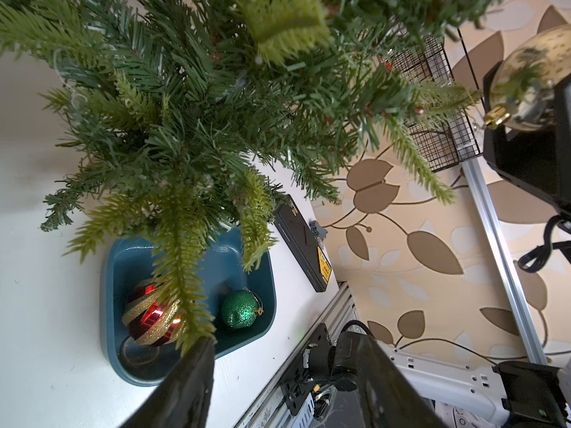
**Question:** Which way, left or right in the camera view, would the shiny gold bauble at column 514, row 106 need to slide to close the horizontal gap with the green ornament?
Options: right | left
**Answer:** left

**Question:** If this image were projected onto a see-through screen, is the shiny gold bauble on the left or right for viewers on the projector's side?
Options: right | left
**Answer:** right

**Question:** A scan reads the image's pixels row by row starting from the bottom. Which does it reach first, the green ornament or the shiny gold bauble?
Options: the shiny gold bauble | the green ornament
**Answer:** the green ornament

